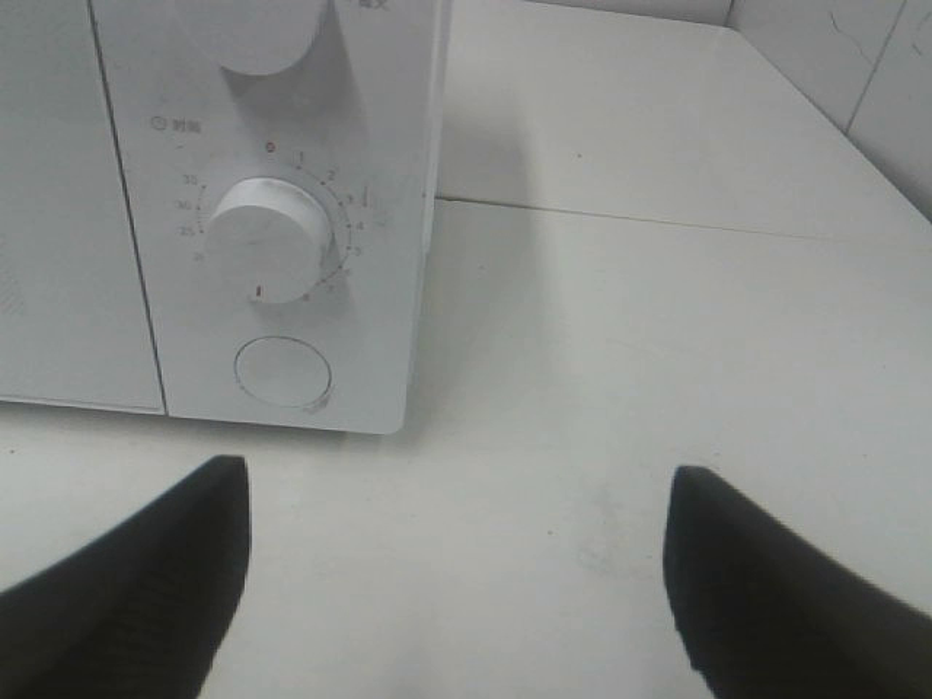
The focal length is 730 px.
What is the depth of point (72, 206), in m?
0.23
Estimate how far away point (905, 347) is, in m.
0.42
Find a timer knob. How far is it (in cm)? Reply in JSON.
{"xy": [267, 241], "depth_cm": 22.2}
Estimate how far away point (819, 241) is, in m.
0.51
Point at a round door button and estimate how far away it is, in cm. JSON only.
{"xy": [281, 372], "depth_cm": 27.1}
